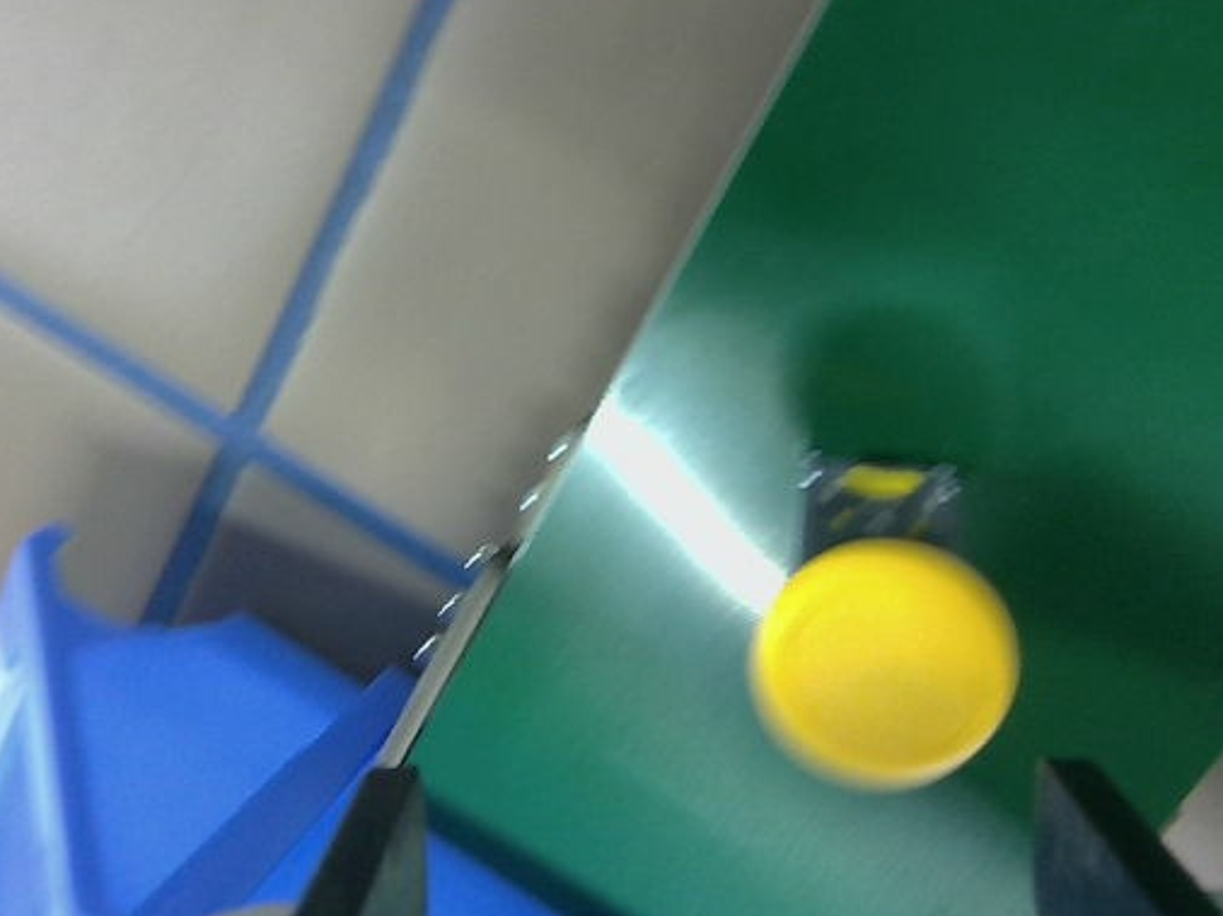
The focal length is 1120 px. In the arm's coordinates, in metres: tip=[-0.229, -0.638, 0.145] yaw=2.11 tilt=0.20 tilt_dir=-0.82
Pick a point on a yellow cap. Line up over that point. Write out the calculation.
Yellow cap: pixel (883, 668)
Where the gripper would land: (773, 604)
Error right in the picture ≈ 0.024 m
Error up in the picture ≈ 0.004 m
Picture right, in the arm's axes = (cos(yaw), sin(yaw)) = (cos(2.11), sin(2.11)) = (-0.513, 0.858)
Picture up, in the arm's axes = (-sin(yaw), cos(yaw)) = (-0.858, -0.513)
Move = error right * picture right + error up * picture up = 0.024 * (-0.513, 0.858) + 0.004 * (-0.858, -0.513) = (-0.016, 0.019) m
New position = tip + move = (-0.229, -0.638) + (-0.016, 0.019) = (-0.245, -0.619) m
Distance to move = sqrt((-0.016)^2 + 0.019^2) = 0.025 m
Lined up before moving (within 0.02 m)? 0.025 >= 0.02, so no
